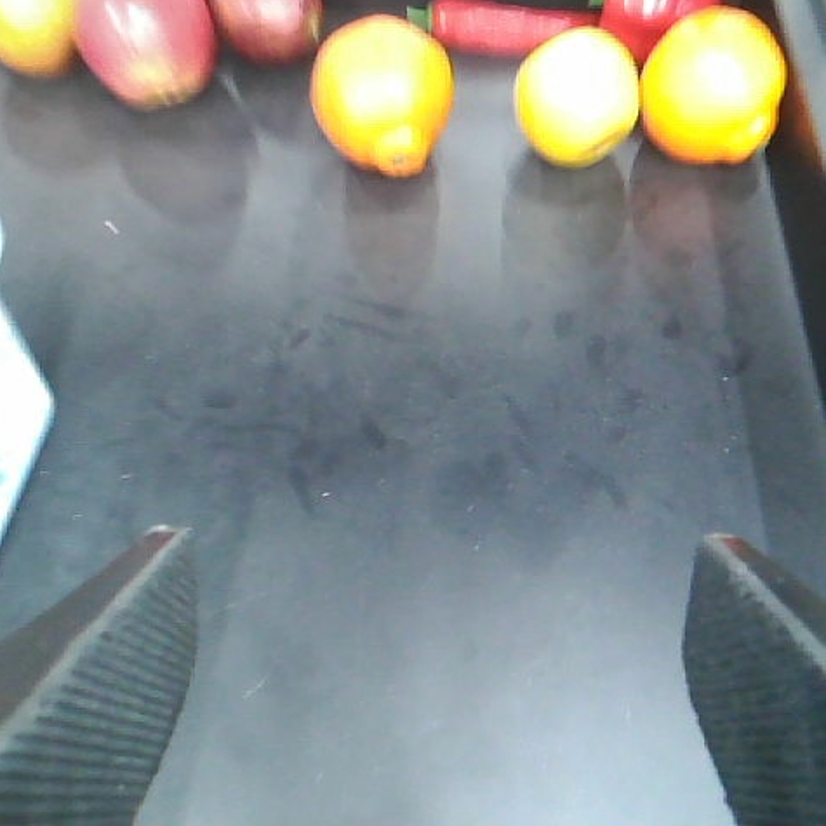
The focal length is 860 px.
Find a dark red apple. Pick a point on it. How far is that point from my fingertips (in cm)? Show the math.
Where the fingertips would meet: at (458, 596), depth ≈ 12.0 cm
Dark red apple: at (270, 26), depth ≈ 63.7 cm
Forward = object depth - fingertip depth = 63.7 - 12.0 = 51.7 cm
Right of the fingertips ≈ -13.8 cm
Down from the fingertips ≈ -29.1 cm
Distance = √(forward² + right² + down²) = √(51.7² + (-13.8)² + (-29.1)²) = 60.9 cm
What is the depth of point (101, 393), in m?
0.51
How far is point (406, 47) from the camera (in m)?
0.56
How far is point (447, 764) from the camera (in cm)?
38.5
